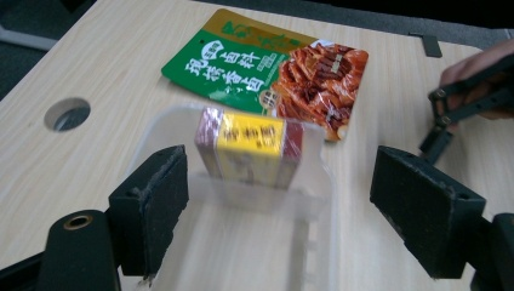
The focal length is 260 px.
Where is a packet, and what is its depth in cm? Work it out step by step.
Location: (272, 72)
Opposite edges: (184, 47), (355, 98)
Span in pixels = sqrt((355 - 184)**2 + (98 - 47)**2) = 178 px
Physical span ~ 22.6 cm
Distance = focal length * physical span / span in pixels = 260 * 22.6 / 178 = 33.0 cm
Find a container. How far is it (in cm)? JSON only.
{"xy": [252, 244], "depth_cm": 23.2}
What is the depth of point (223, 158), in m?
0.161
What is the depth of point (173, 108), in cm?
19.1
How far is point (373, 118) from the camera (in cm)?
31.0
